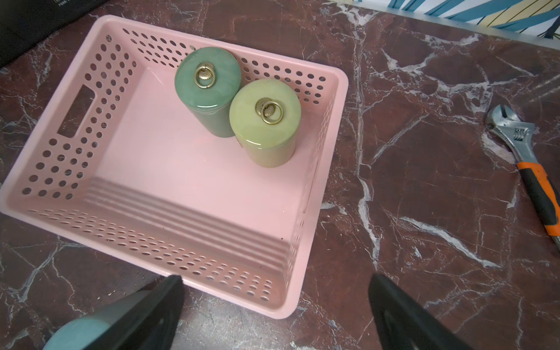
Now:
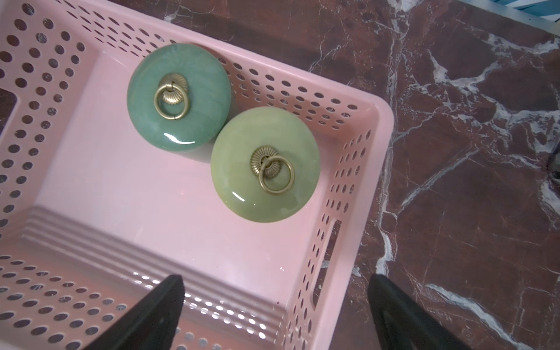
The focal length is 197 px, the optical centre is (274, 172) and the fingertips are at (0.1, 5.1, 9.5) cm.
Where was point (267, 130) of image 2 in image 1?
[265, 89]
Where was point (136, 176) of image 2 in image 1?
[171, 150]
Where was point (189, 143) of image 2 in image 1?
[215, 106]
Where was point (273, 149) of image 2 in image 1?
[269, 99]
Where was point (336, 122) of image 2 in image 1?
[315, 96]
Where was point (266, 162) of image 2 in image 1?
[265, 105]
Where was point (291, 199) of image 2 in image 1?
[282, 128]
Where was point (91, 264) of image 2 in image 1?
[134, 218]
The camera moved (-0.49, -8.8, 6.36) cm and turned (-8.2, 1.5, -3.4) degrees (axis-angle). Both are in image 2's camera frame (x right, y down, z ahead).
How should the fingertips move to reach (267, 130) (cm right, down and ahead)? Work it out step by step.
In image 1: (265, 89)
Lens distortion: small, but non-square pixels can throw off triangulation
Estimated depth ≈ 13.8 cm
Right of the camera ≈ -0.5 cm
Down from the camera ≈ -2.7 cm
From the fingertips = (right, down, depth) − fingertips = (-0.5, -2.7, 13.8) − (0.1, 5.1, 9.5) = (-0.6, -7.8, 4.3) cm
Would closing now pinch that exact spot? no
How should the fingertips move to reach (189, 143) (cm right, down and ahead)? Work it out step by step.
In image 1: (215, 106)
Lens distortion: small
Without the rotation = (215, 106) rotated by (8.2, -1.5, 3.4) degrees = (211, 68)
Parallax in y = 68 − 143 = -75 px
Pixels from centre = 68 − 172 = -104 px
Depth = (focal length × move down − pixels from centre × move ahead) ÷ parallax = (197 × (-8.8) − (-104) × 6.36) ÷ (-75) = (-1733.6 − (-661.44)) ÷ (-75) = -1072.16 ÷ (-75) = 14.3 cm
Right of the camera ≈ -6.2 cm
Down from the camera ≈ -1.9 cm
From the fingertips = (right, down, depth) − fingertips = (-6.2, -1.9, 14.3) − (0.1, 5.1, 9.5) = (-6.3, -7.0, 4.8) cm
Would closing now pinch that exact spot? no
